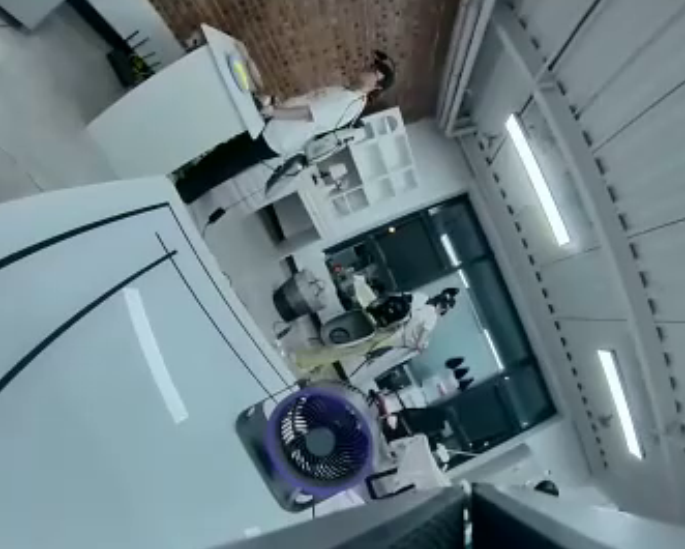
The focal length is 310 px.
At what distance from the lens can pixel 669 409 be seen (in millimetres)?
1393

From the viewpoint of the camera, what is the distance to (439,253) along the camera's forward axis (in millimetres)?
3927

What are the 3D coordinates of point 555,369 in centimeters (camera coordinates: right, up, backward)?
(263.5, -116.6, -318.7)

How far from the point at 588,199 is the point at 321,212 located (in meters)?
2.685

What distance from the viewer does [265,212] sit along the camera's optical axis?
3882mm

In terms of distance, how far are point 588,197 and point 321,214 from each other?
2.682m

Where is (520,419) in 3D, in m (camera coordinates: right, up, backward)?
(2.248, -1.901, -3.342)

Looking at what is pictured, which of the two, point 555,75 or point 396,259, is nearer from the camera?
point 555,75

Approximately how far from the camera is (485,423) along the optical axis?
3459 mm

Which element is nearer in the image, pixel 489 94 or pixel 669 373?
pixel 669 373

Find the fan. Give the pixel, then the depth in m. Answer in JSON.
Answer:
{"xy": [315, 440], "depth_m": 0.405}

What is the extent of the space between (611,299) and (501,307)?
1671 millimetres

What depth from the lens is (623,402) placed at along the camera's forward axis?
1.699 m

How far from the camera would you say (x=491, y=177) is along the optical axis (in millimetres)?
3657

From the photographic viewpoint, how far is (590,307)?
7.888 feet

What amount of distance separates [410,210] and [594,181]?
2.249 meters

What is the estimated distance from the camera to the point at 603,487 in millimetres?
2594

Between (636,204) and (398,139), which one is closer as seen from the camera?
(636,204)
